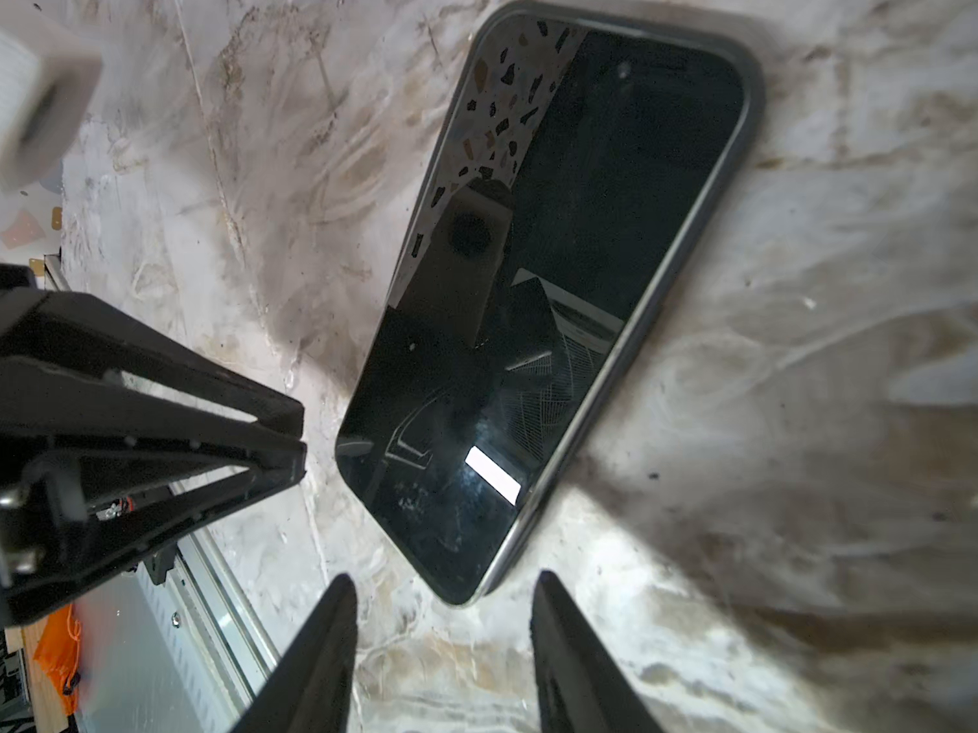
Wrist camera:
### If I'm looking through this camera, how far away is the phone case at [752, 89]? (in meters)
around 0.087 meters

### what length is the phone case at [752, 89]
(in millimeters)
around 152 millimeters

